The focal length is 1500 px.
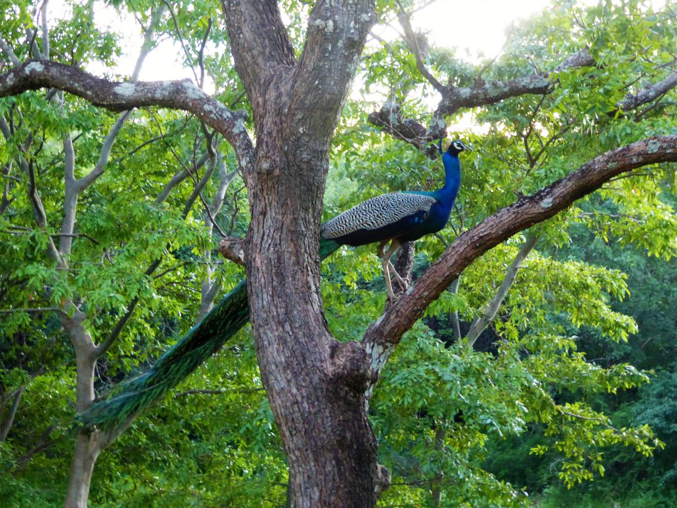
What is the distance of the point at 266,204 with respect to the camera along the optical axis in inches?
271

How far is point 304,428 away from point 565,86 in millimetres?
4212

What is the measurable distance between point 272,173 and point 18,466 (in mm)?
8557

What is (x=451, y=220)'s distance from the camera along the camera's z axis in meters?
16.0

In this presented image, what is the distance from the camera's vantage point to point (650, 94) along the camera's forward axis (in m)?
11.6

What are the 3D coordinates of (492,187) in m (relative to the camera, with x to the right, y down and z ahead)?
(1.29, -0.56, 12.56)

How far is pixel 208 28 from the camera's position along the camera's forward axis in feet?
37.2

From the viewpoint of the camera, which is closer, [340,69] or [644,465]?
[340,69]

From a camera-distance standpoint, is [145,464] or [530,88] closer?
[530,88]

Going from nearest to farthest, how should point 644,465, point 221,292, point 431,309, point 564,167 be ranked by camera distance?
point 564,167, point 431,309, point 221,292, point 644,465

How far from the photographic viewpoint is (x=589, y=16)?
8.63 m

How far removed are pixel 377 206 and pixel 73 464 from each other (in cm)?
534

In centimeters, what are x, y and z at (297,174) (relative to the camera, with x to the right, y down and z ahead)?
(-19, -36, 688)

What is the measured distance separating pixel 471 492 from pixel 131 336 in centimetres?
481

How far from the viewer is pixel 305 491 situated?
6.04 meters

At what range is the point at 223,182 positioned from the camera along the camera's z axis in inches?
667

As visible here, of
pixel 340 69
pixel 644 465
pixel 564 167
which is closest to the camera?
pixel 340 69

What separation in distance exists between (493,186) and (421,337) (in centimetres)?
147

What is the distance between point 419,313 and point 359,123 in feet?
25.4

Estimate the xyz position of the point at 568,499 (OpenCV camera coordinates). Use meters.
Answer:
(4.65, 4.95, 30.28)

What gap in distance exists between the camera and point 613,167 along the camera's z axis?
6.20 m

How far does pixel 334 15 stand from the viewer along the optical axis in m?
6.94

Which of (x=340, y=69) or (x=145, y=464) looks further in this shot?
(x=145, y=464)
